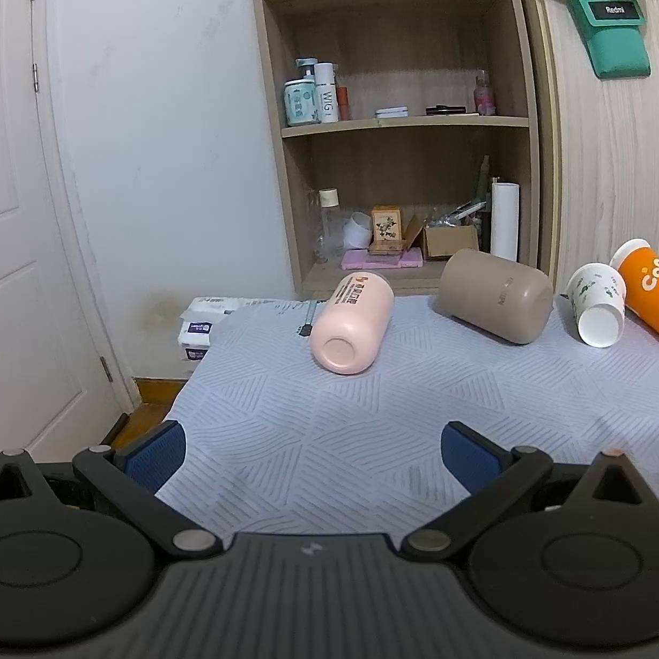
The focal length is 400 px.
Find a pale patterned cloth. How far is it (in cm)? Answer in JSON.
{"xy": [358, 424], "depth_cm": 29.7}
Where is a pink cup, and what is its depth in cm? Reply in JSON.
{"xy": [353, 328], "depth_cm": 33.2}
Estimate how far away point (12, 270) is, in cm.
97.2
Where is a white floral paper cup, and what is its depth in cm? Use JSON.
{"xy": [597, 303], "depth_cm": 32.2}
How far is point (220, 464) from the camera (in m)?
0.272
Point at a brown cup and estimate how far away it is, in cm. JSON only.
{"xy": [495, 295], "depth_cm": 35.4}
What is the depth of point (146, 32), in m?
0.911
